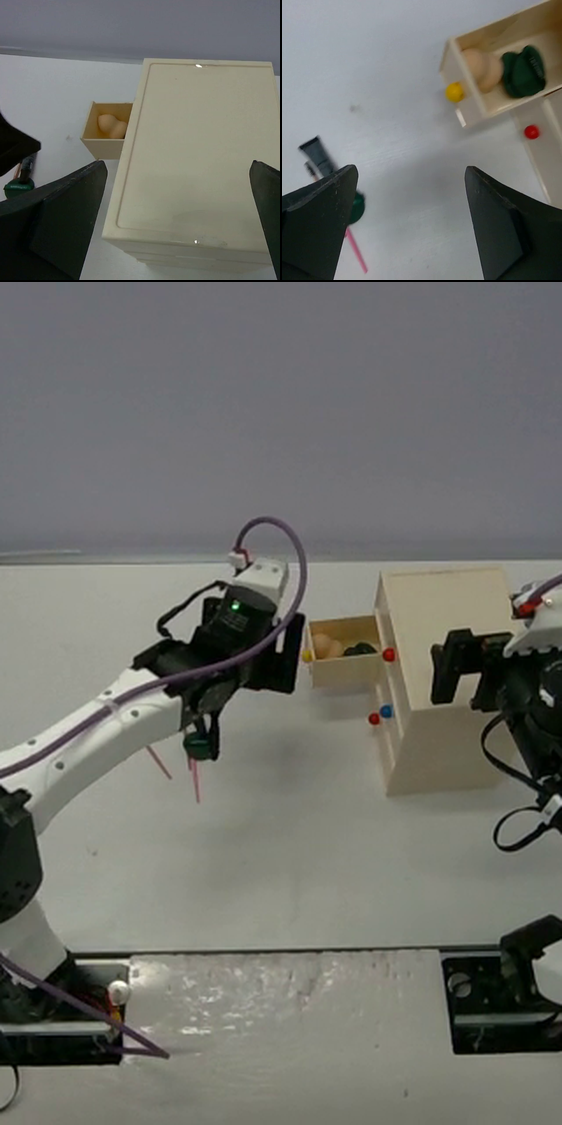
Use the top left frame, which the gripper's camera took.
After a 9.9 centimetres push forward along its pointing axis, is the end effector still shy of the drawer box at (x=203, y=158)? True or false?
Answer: False
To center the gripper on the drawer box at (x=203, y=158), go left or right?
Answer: Going by the photo, right.
